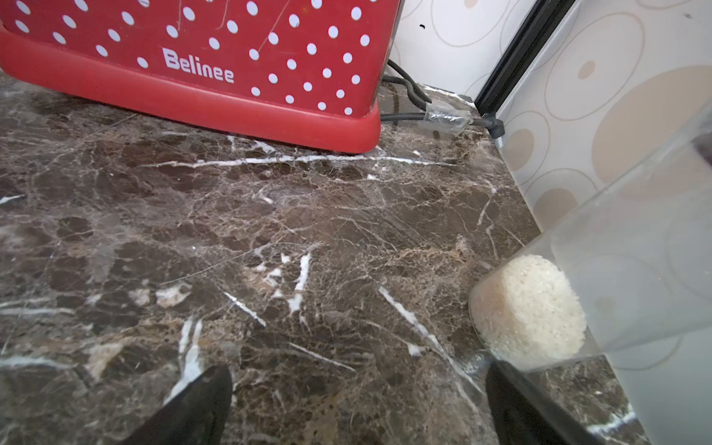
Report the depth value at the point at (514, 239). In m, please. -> about 0.250 m
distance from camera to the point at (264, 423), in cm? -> about 12.8 cm
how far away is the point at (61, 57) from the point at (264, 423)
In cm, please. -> about 24.7 cm
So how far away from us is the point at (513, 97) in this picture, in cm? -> about 41.4 cm
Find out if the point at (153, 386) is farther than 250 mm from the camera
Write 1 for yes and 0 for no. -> 0
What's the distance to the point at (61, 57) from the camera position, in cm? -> about 17.6 cm
